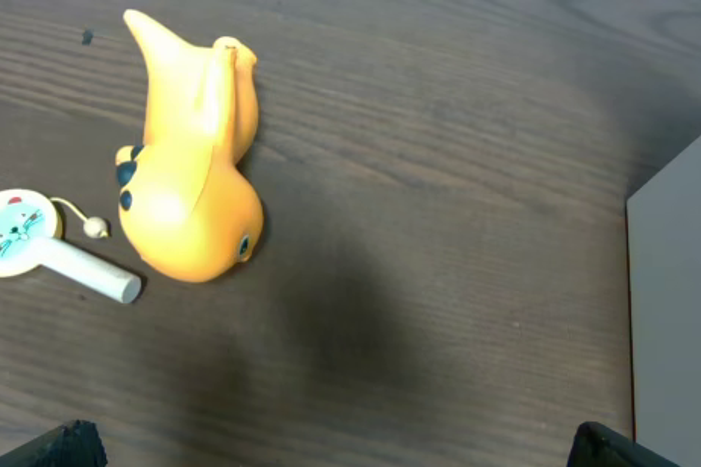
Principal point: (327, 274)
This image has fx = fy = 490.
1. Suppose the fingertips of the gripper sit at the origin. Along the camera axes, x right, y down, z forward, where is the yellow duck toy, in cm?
[-5.8, -5.9, 11.9]
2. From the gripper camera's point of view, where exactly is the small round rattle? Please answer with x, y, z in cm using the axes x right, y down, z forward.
[-16.4, -1.6, 25.2]
